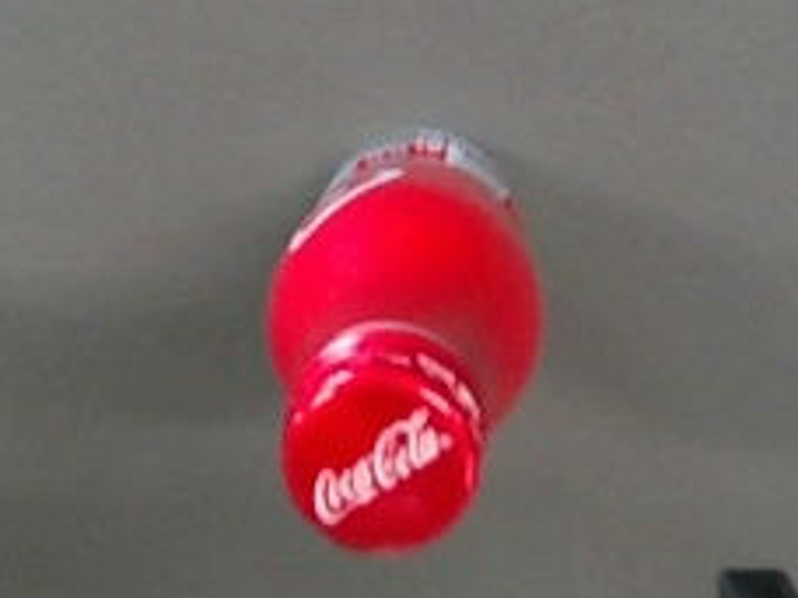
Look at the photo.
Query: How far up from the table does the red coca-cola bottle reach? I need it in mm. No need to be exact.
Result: roughly 174 mm
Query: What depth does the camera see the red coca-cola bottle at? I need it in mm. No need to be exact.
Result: roughly 212 mm
